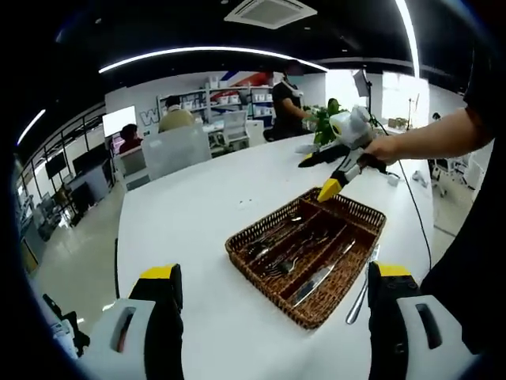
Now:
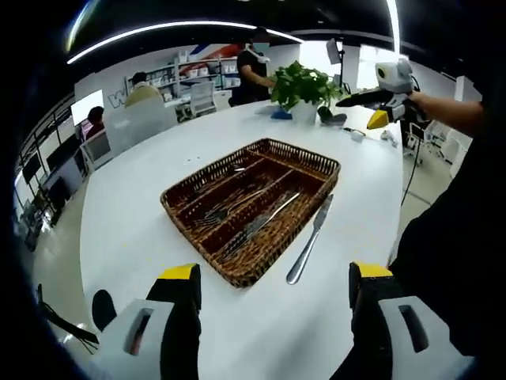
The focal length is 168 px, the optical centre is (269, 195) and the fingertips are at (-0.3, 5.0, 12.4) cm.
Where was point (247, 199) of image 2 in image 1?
[309, 251]
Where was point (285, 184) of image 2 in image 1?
[341, 236]
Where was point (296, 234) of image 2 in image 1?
[352, 282]
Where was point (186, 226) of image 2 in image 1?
[259, 276]
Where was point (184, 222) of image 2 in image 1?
[256, 273]
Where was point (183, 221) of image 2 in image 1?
[255, 272]
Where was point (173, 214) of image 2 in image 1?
[244, 264]
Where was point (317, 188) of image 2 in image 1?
[370, 241]
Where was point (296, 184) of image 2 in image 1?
[349, 235]
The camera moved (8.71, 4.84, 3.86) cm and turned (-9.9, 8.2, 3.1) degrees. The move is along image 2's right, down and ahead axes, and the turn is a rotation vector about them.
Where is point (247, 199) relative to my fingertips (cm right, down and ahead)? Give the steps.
Same point in image 1: (309, 251)
Lens distortion: too large to triangulate
Depth by eye ≈ 34.8 cm
Right of the camera = (x - centre x) * depth / focal length = (247 - 269) * 34.8 / 168 = -4.6 cm
Down from the camera = (y - centre y) * depth / focal length = (199 - 195) * 34.8 / 168 = 0.8 cm
From the fingertips = (right, down, depth) - fingertips = (-4.6, 0.8, 34.8) - (-0.3, 5.0, 12.4) = (-4.3, -4.2, 22.4) cm
If I closed now, would that point be between the fingertips? no
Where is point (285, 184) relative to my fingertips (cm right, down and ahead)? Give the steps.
Same point in image 1: (341, 236)
Lens distortion: too large to triangulate
Depth by eye ≈ 35.7 cm
Right of the camera ≈ 3.6 cm
Down from the camera ≈ -2.4 cm
From the fingertips = (right, down, depth) - fingertips = (3.6, -2.4, 35.7) - (-0.3, 5.0, 12.4) = (3.9, -7.4, 23.3) cm
If I closed now, would that point be between the fingertips? no
